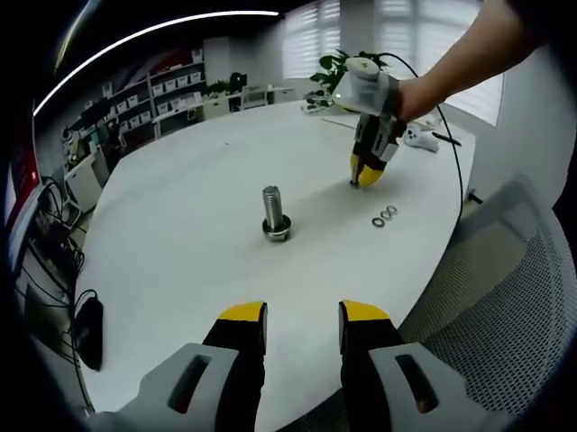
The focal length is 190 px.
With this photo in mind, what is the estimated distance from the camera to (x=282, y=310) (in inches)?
6.94

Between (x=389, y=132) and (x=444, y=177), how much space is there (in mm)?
290

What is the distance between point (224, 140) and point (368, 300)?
1.973 feet

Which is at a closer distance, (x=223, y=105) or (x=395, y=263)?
(x=395, y=263)

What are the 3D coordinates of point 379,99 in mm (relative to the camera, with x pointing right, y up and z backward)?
(99, 148, -188)

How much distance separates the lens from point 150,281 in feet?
0.625

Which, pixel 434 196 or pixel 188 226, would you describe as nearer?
pixel 188 226

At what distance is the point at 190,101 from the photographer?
2.324 meters

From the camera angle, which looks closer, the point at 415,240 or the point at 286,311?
the point at 286,311

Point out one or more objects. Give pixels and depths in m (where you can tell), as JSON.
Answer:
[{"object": "black mouse", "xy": [88, 328]}, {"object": "round white table", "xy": [180, 207], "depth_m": 0.303}, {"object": "small stud", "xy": [354, 184], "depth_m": 0.325}, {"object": "white controller", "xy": [422, 138], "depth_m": 0.496}, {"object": "plant", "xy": [338, 67], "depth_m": 0.712}, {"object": "grey mesh chair", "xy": [505, 297]}]

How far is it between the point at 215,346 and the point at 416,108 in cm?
31.4

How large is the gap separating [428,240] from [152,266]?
0.401 meters

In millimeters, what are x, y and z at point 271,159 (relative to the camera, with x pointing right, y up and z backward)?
(-63, 137, -422)

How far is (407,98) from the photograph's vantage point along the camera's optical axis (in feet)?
0.630

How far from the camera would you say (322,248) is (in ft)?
0.764

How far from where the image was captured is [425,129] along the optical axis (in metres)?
0.765

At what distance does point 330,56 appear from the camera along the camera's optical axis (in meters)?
0.698

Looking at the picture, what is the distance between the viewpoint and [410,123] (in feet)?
2.510
